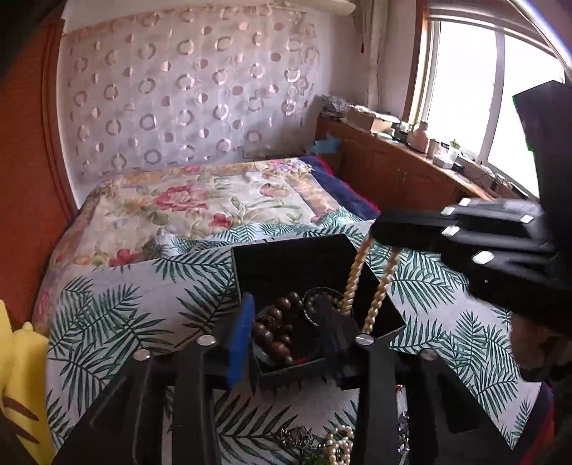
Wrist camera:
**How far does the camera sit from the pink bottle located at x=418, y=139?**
about 1267 mm

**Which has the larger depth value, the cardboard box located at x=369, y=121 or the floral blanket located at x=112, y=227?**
the cardboard box

